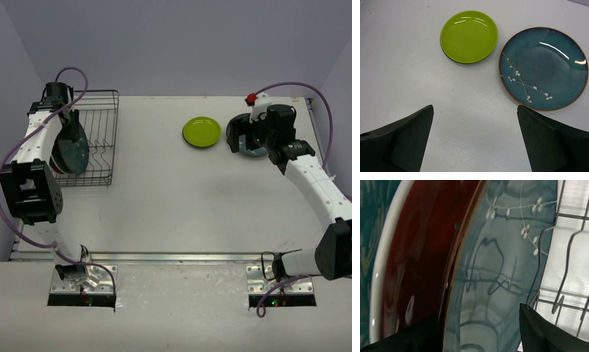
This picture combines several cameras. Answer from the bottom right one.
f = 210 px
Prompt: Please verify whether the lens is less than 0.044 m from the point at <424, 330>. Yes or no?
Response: no

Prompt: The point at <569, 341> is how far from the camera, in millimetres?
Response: 73 mm or so.

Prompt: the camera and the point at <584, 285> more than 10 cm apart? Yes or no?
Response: yes

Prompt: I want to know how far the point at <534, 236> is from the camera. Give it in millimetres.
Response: It's about 215 mm away.

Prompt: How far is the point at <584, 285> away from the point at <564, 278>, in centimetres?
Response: ~2.7 cm

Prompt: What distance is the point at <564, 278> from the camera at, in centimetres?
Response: That's 26.4 cm.

